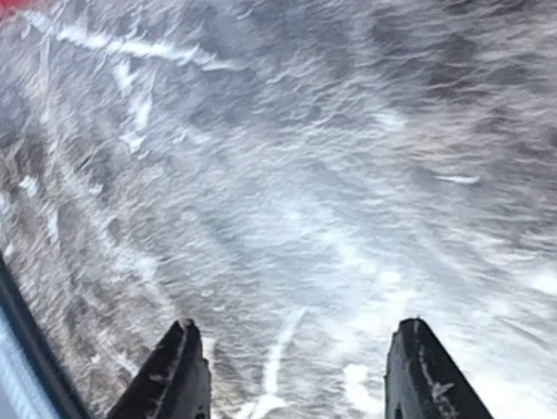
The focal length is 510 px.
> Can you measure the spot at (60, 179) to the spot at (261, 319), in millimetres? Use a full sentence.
A straight line from the spot at (60, 179) to the spot at (261, 319) would be 181 millimetres long.
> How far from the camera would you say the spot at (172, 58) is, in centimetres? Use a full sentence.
The camera is separated from the spot at (172, 58) by 22.8 centimetres.
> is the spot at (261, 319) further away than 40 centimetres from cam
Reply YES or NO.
NO
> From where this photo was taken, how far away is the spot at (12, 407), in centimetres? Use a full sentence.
From the viewpoint of this photo, the spot at (12, 407) is 40.7 centimetres away.
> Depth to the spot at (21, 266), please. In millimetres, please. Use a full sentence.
From the viewpoint of this photo, the spot at (21, 266) is 363 millimetres away.
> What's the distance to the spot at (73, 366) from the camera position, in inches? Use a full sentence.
Along the camera's viewing axis, the spot at (73, 366) is 12.4 inches out.
